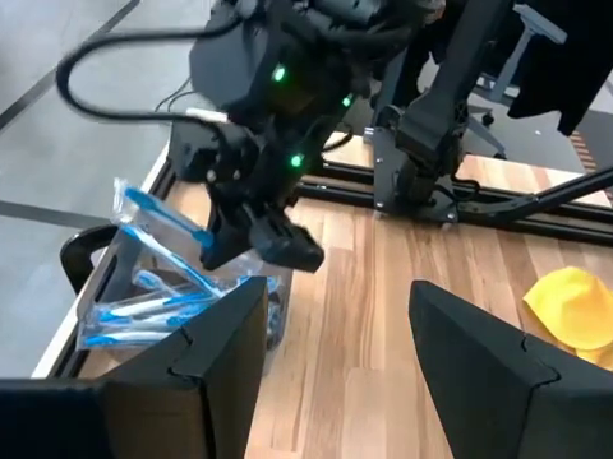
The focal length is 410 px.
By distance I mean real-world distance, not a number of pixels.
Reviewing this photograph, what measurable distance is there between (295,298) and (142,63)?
257.4cm

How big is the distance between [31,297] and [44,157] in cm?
79.9

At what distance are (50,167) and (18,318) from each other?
0.794 meters

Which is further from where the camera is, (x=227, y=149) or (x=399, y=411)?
(x=399, y=411)

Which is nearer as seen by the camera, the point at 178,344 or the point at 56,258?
the point at 178,344

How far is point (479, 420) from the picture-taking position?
7.3 centimetres

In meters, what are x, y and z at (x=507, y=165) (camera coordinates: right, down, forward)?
(0.366, -0.117, 0.751)

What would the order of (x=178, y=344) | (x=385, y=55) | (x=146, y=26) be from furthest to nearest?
(x=146, y=26) > (x=385, y=55) > (x=178, y=344)

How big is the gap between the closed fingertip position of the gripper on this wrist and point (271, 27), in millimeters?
185

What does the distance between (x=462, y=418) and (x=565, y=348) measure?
1.732ft

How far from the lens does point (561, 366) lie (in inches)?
2.45

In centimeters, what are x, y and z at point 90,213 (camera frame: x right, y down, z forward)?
(-90.1, -6.7, 171.1)

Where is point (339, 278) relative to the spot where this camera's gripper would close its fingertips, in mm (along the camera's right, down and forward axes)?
(33, 44, 432)

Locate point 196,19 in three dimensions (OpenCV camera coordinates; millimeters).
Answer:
(-819, -1556, 3054)

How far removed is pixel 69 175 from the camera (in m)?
1.849

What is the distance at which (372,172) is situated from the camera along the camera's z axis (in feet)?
2.198

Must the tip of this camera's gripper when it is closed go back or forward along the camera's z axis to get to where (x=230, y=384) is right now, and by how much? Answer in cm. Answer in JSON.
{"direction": "back", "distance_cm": 4.0}

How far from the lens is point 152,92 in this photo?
238.3 cm

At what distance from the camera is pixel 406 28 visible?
28.3 centimetres

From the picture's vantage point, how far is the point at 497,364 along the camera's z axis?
2.62 inches

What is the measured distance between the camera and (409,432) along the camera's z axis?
419 millimetres

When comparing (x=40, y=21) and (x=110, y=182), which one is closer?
(x=110, y=182)

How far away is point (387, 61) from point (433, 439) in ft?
1.188

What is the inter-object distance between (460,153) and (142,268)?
0.435 meters

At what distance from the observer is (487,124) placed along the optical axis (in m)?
2.390

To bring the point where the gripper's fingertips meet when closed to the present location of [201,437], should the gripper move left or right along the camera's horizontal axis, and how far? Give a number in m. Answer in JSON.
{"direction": "left", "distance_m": 0.024}

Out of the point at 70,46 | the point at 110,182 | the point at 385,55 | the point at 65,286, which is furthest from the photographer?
the point at 70,46
